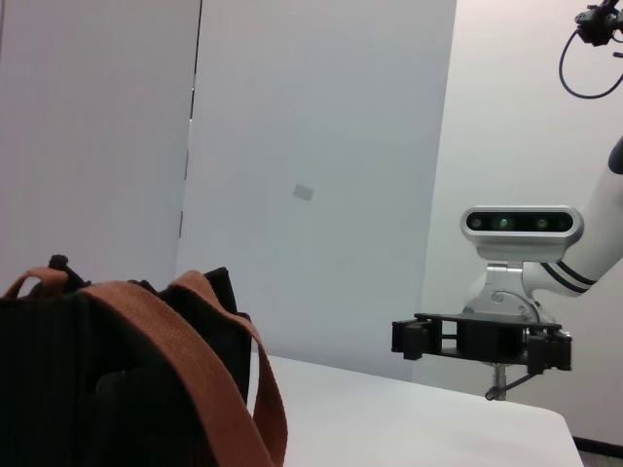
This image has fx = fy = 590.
The distance from the camera to the spot at (493, 94) is 2.17 meters.
Along the camera's viewing axis, the spot at (395, 245) is 0.92 meters out.
The range from the camera to the spot at (593, 416) is 2.05 meters.
The spot at (583, 359) and the spot at (593, 416) sit about 0.21 meters from each other.
